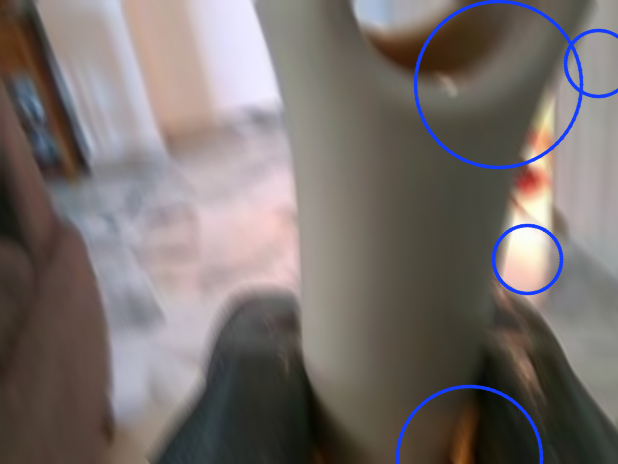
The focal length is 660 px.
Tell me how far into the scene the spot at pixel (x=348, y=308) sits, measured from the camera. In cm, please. 6.3cm.
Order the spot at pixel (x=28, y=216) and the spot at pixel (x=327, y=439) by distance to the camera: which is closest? The spot at pixel (x=327, y=439).
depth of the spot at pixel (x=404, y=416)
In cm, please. 6.7cm.
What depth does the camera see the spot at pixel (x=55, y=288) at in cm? 102.5cm.
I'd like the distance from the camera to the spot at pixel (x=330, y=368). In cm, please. 6.7cm.
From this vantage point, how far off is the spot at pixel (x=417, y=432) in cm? 6.8cm.
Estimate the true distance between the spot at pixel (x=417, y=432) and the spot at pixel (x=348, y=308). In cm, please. 1.7cm.
